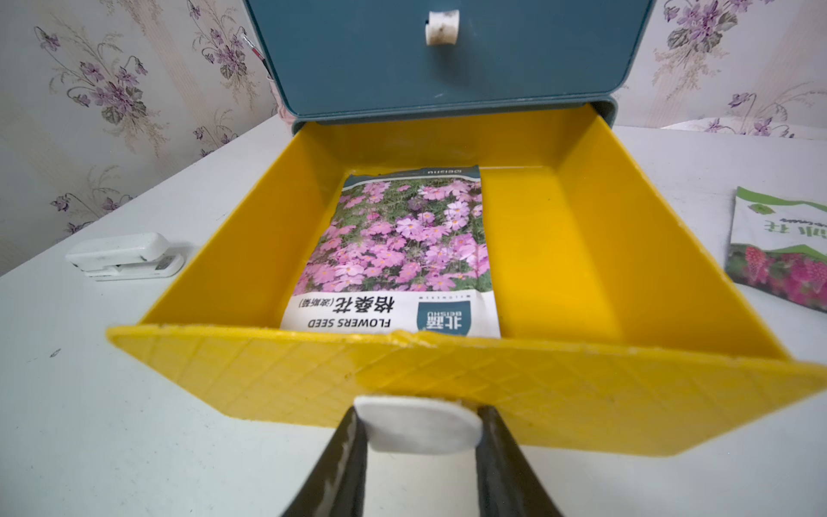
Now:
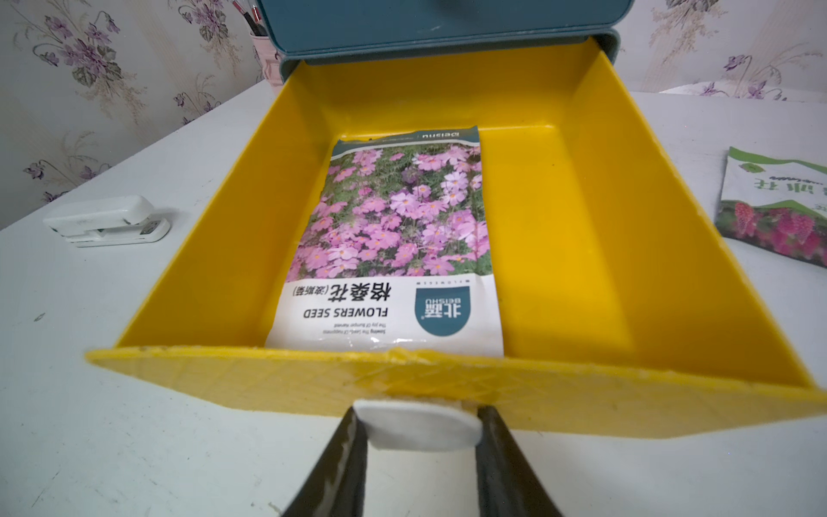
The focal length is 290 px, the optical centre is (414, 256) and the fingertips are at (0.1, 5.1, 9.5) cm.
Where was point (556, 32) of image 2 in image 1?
[554, 99]
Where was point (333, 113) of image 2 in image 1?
[343, 154]
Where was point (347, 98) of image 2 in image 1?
[356, 145]
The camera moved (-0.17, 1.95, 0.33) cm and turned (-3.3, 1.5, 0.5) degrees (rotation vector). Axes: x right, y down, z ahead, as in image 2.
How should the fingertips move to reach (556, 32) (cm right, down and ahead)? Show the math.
In image 1: (554, 99)
Lens distortion: small, but non-square pixels can throw off triangulation
Depth by eye ≈ 14.8 cm
Right of the camera ≈ 7.2 cm
Down from the camera ≈ -10.7 cm
Offset = (right, down, depth) - fingertips = (7.2, -10.7, 14.8) - (0.1, 5.1, 9.5) = (7.1, -15.8, 5.3) cm
Would the fingertips close on that exact spot? no
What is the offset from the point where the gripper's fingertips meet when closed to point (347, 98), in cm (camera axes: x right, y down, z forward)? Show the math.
In image 1: (356, 145)
Lens distortion: small, but non-square pixels can throw off triangulation
Depth by eye ≈ 20.7 cm
Right of the camera ≈ -4.8 cm
Down from the camera ≈ -10.5 cm
Offset = (right, down, depth) - fingertips = (-4.8, -10.5, 20.7) - (0.1, 5.1, 9.5) = (-4.9, -15.6, 11.2) cm
Would the fingertips close on that exact spot? no
